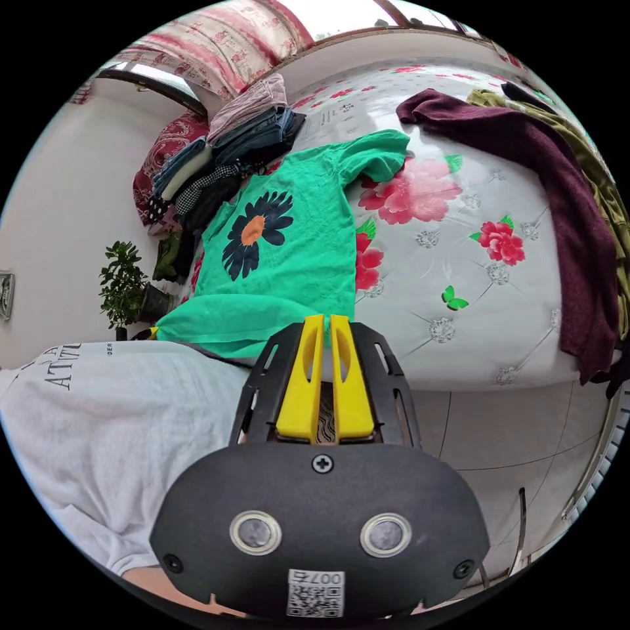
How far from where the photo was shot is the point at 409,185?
0.32 meters

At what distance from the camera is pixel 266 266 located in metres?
0.51

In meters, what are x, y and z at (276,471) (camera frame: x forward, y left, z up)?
(0.043, 0.012, -0.044)

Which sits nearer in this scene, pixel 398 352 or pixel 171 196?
pixel 398 352

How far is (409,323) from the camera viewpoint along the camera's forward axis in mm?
284

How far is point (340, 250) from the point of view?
38.9cm

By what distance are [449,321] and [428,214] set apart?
22.3 centimetres

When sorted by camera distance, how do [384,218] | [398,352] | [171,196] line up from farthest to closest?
[171,196]
[384,218]
[398,352]

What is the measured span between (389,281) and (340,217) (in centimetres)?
21.0

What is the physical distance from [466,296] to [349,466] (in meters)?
0.32

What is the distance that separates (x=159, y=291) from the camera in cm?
95.3

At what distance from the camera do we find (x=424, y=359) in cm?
26.4

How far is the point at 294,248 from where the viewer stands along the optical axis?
0.46m

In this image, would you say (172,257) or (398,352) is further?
(172,257)

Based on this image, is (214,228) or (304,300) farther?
(214,228)

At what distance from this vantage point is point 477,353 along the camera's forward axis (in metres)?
0.22

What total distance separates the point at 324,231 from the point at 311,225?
0.05 meters

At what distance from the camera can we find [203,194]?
77.3cm

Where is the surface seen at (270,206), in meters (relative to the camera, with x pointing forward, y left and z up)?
(0.578, 0.168, 0.416)

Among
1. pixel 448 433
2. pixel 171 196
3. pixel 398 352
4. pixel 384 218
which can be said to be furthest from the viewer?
pixel 448 433

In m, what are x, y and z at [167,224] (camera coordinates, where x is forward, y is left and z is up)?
(1.151, 1.301, 0.850)

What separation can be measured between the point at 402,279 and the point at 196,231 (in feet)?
3.85

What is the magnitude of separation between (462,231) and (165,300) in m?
1.48
